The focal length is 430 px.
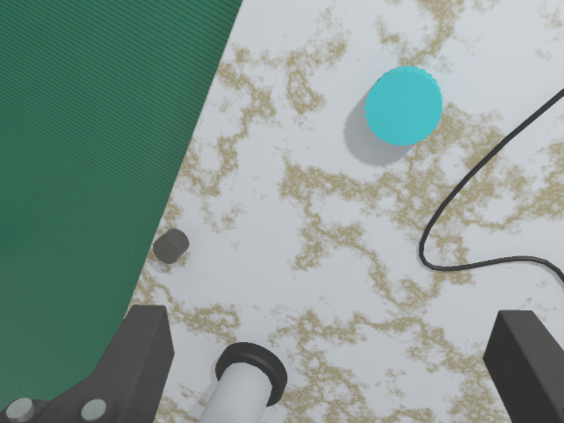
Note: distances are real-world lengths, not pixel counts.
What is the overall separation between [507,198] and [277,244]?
21.9 cm

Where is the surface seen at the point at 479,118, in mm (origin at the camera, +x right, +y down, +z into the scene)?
(156, -73, 336)

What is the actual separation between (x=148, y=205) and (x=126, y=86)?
1.268 ft

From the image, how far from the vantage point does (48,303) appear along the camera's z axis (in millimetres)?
1822

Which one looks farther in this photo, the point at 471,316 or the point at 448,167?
the point at 471,316

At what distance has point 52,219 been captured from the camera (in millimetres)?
1592

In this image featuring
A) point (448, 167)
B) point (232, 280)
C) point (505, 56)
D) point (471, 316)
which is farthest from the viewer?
point (232, 280)

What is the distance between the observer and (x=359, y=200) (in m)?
0.399

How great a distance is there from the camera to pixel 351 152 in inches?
14.98

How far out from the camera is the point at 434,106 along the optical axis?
317 millimetres

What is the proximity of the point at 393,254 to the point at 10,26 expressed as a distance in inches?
55.23

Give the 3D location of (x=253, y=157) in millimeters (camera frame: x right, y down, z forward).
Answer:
(-28, -52, 413)

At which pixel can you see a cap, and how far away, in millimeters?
(404, 106), 324 millimeters

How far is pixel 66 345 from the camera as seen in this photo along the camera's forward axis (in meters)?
1.918

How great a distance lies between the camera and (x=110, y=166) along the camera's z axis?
139.9 centimetres

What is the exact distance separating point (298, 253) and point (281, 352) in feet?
0.471

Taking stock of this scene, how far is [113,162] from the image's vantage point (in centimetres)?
138.8

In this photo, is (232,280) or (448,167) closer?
(448,167)
